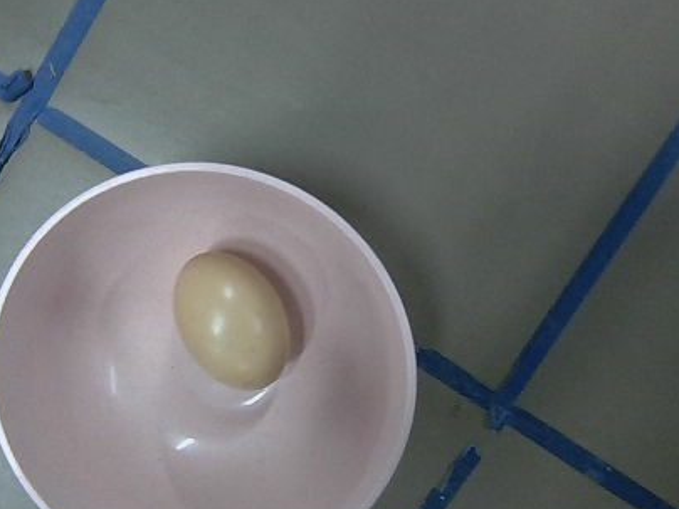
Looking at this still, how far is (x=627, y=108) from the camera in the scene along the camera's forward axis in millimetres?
317

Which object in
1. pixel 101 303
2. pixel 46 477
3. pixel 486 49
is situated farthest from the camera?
pixel 486 49

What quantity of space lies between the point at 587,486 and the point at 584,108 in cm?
15.7

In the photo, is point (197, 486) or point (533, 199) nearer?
point (197, 486)

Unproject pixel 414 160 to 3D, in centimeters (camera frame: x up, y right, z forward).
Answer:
(3.7, 3.0, 31.6)

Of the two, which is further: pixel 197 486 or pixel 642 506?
pixel 642 506

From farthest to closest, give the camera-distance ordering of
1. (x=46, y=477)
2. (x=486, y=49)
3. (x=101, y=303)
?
(x=486, y=49)
(x=101, y=303)
(x=46, y=477)

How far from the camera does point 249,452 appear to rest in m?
0.314

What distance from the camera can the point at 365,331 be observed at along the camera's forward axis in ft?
0.979

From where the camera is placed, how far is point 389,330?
28.9cm

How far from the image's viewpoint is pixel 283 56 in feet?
1.022

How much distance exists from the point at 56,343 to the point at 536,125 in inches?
8.03

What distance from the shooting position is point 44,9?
30.8 centimetres

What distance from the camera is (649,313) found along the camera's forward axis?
1.061 feet

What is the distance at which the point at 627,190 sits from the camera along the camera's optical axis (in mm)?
319

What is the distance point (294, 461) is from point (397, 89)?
0.508ft

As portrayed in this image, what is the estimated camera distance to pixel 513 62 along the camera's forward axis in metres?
0.314

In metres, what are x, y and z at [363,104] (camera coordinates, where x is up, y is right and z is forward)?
(0.059, 0.010, 0.314)

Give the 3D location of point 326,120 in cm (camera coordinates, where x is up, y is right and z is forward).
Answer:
(5.3, -0.5, 31.4)

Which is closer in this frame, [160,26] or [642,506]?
[160,26]

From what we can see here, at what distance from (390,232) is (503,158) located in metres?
0.053

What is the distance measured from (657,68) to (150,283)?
0.216 metres

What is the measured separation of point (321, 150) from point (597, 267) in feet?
0.400
